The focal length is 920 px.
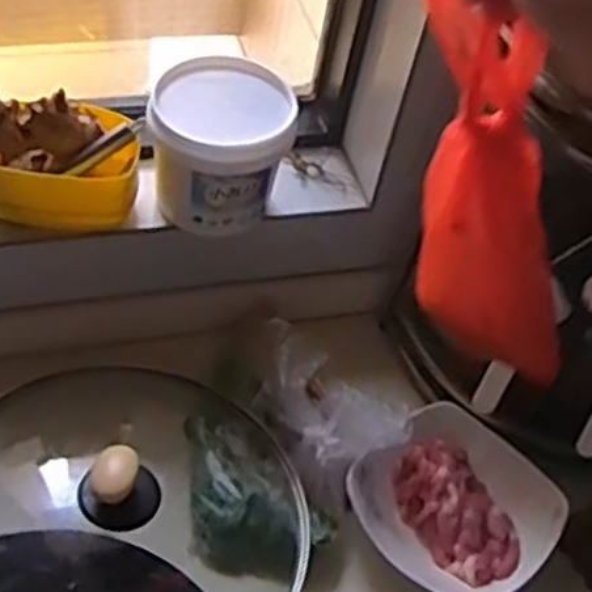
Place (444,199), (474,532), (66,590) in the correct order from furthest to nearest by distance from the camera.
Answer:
(474,532)
(66,590)
(444,199)

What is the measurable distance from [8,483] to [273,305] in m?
0.321

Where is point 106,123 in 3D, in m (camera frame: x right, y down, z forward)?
(-0.172, -0.156, 0.823)

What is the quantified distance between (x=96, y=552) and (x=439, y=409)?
0.337 meters

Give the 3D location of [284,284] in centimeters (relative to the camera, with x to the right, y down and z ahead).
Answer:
(-1.2, -1.2, 97.7)

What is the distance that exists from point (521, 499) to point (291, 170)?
379mm

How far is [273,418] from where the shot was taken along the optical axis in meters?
0.871

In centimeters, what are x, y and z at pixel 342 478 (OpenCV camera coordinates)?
(4.1, 16.3, 82.3)

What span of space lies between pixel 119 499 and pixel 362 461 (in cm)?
23.0

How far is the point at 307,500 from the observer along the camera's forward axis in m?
0.805

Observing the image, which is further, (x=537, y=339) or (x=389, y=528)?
(x=389, y=528)

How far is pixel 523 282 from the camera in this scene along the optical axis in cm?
51.5

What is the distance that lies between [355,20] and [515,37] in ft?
1.435

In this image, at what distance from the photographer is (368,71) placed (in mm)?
902

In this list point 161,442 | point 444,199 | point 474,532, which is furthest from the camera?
point 161,442

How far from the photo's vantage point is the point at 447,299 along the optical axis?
1.797 ft

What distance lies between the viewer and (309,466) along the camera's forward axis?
81.9 cm

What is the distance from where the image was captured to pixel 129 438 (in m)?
0.890

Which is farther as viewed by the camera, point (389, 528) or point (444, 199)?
point (389, 528)

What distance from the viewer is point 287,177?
914 mm

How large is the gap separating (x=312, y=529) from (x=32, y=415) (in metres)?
0.301

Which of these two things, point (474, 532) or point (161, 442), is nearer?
point (474, 532)

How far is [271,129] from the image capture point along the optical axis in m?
0.784
